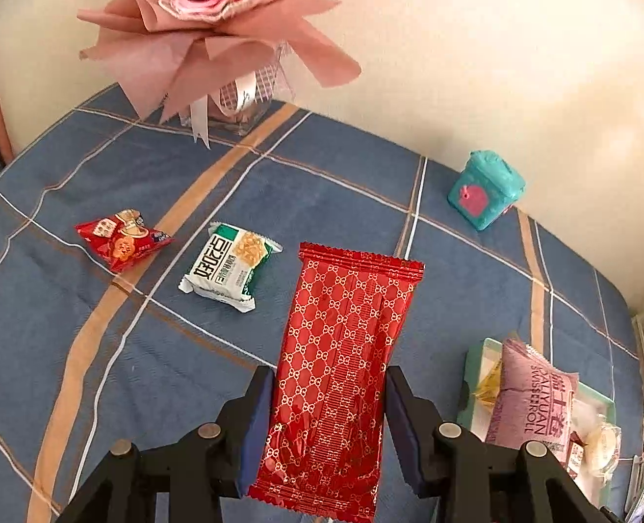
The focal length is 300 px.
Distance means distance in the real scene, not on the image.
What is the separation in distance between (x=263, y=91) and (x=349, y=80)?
9.3 centimetres

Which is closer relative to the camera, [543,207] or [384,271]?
[384,271]

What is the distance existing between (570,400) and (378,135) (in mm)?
457

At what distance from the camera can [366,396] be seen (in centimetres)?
11.0

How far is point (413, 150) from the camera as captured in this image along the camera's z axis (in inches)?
18.23

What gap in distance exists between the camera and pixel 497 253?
1.196 feet

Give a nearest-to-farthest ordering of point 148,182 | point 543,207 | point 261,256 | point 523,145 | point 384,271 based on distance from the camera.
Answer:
point 384,271
point 261,256
point 148,182
point 523,145
point 543,207

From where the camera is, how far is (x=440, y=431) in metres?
0.071

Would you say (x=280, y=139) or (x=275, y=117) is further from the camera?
(x=275, y=117)

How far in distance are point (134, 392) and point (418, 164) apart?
0.464m

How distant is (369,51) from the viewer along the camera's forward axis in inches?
14.45

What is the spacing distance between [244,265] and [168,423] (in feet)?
0.457

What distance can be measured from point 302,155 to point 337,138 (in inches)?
3.16

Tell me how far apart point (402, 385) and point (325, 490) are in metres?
0.052

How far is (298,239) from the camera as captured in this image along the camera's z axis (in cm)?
29.8

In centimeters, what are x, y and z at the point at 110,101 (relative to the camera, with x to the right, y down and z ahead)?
(-39.3, -31.6, 40.5)

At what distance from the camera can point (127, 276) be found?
0.770 feet

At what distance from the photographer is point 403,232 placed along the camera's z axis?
0.336 meters

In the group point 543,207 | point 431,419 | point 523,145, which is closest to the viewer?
point 431,419

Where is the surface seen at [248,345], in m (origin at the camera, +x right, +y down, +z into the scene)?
(-0.058, 0.066, 0.228)

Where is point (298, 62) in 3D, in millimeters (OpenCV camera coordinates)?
(-38, -320, 405)

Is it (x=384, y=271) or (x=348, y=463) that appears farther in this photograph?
(x=384, y=271)

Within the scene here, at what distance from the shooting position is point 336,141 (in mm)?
419
